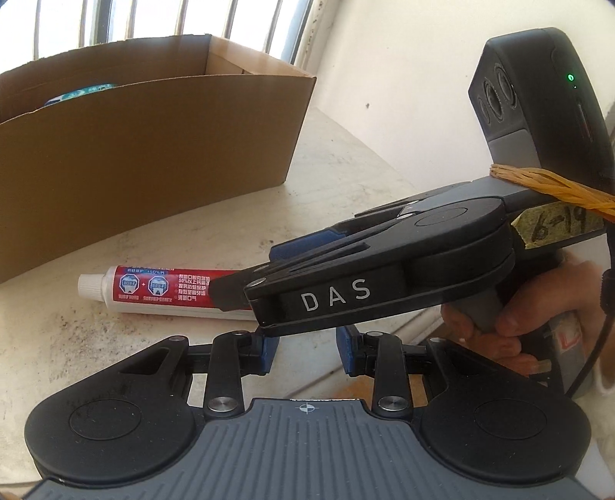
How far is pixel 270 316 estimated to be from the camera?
3.80 inches

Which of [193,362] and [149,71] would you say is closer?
[193,362]

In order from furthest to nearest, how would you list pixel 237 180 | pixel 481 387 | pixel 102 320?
pixel 237 180, pixel 102 320, pixel 481 387

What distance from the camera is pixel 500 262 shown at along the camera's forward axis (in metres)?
0.065

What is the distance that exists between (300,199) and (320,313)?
0.516ft

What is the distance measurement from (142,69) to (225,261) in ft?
0.933

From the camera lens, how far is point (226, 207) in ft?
0.666

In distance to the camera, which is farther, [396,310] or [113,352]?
[113,352]

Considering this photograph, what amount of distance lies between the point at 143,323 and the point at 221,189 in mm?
111

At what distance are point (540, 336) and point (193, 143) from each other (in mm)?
219

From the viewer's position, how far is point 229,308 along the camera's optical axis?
0.131 m

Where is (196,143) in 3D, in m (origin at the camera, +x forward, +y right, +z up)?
(0.164, -0.074, 0.071)

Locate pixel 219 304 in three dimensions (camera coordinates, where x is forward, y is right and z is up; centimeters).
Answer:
(13.2, -4.5, -2.3)

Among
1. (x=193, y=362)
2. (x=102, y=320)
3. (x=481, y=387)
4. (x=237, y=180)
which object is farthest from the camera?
(x=237, y=180)

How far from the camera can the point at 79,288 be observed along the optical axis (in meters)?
0.119

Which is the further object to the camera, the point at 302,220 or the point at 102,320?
the point at 302,220

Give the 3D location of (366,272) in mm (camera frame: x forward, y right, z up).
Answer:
(75, 13, -4)

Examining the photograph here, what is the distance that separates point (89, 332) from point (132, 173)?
0.096 meters

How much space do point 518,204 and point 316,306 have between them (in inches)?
2.69

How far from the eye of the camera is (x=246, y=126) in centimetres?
18.0

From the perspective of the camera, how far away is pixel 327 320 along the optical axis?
85mm

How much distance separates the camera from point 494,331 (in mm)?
114

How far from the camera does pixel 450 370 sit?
0.072 metres
